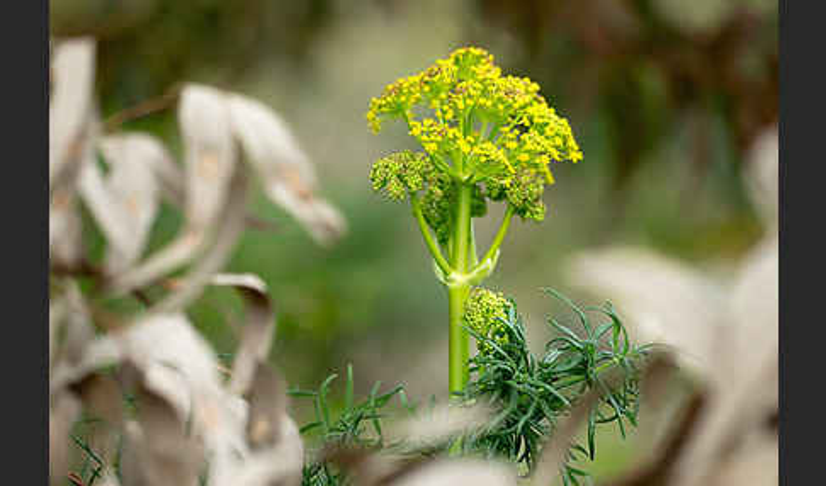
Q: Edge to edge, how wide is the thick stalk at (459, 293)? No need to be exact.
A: 1 centimeter
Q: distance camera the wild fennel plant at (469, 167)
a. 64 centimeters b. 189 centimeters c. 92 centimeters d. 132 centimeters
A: a.
